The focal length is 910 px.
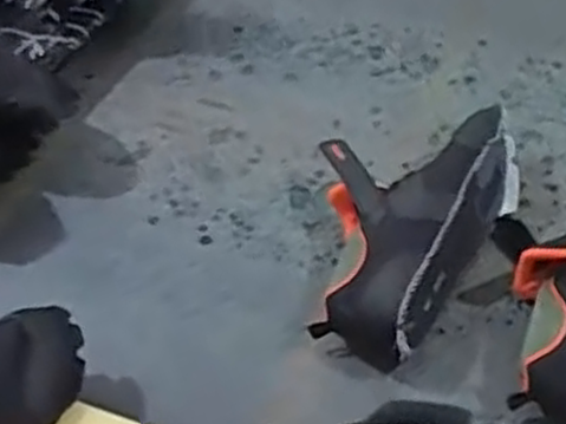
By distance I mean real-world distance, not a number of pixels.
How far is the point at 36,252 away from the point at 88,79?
0.22 meters

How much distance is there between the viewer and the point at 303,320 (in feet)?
2.62

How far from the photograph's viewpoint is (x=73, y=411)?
71.4cm

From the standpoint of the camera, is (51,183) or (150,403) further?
(51,183)

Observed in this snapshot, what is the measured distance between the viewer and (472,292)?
0.80 meters

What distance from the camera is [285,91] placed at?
3.238 feet

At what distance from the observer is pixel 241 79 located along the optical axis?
3.304 ft

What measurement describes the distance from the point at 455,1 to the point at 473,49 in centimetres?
6.7

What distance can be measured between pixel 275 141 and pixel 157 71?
182 millimetres

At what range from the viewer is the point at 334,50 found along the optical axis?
3.348 ft

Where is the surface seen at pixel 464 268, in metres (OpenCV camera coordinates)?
(0.165, 0.052, 0.810)

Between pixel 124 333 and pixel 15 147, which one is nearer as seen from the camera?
pixel 124 333

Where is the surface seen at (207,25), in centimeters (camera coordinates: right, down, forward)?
(-8.5, -21.5, 107.3)

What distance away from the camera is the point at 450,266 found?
0.76m

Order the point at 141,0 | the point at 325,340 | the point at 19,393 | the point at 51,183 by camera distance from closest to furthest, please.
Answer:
1. the point at 19,393
2. the point at 325,340
3. the point at 51,183
4. the point at 141,0

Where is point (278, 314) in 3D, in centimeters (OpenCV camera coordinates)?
(-0.3, 9.1, 80.7)

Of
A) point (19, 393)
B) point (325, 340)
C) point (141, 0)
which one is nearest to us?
point (19, 393)

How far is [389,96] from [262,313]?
29.0cm

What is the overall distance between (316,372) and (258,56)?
39.7cm

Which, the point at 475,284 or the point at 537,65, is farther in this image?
the point at 537,65

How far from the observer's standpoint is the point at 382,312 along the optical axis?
2.346ft

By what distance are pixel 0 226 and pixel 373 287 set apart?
0.40 metres

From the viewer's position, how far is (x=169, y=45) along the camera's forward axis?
1051mm
